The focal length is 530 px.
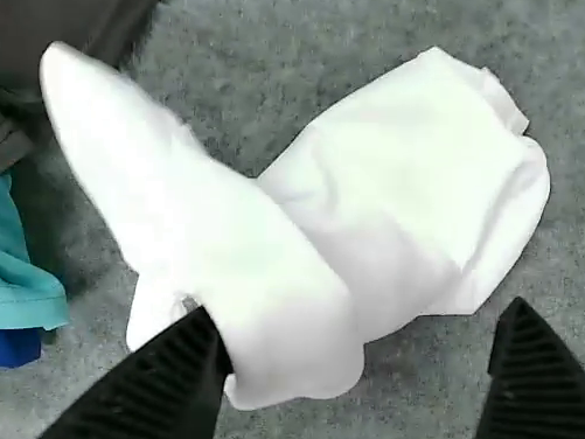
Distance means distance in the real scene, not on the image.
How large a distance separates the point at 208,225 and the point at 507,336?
71 mm

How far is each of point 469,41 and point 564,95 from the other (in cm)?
6.0

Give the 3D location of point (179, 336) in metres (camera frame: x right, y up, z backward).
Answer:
(-0.024, -0.024, -0.110)

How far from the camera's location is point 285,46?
27.9 centimetres

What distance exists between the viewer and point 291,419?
290 millimetres

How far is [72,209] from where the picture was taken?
273 mm

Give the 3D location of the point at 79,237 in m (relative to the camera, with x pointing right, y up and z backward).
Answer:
(-0.111, -0.009, -0.274)

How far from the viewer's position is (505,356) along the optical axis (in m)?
0.102

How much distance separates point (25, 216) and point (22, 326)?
0.075 metres

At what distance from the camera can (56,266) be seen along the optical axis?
27.4 cm

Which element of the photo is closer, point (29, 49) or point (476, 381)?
point (29, 49)

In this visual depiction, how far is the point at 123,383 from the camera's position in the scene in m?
0.094

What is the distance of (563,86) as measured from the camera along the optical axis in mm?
295

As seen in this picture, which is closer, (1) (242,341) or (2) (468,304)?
(1) (242,341)

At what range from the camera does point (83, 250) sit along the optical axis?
0.275m

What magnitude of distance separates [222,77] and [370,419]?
20.1 centimetres

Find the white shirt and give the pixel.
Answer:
(402, 210)

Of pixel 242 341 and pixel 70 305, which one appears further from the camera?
pixel 70 305

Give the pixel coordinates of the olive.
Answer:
(15, 13)
